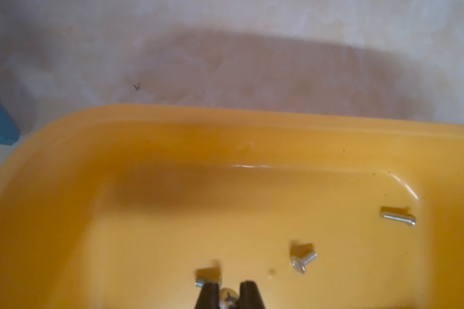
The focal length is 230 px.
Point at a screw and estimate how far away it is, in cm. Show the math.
Position in the image: (408, 219)
Endpoints: (380, 215), (416, 220)
Size in pixels = sqrt((416 - 380)**2 + (220 - 215)**2) = 36 px
Actual size ~ 2.6 cm
Depth = focal length * actual size / size in pixels = 230 * 2.6 / 36 = 16.6 cm
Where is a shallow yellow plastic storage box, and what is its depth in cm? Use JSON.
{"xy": [135, 195], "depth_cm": 13.7}
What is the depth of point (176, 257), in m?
0.140
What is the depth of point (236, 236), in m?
0.145
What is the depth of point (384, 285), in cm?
15.8
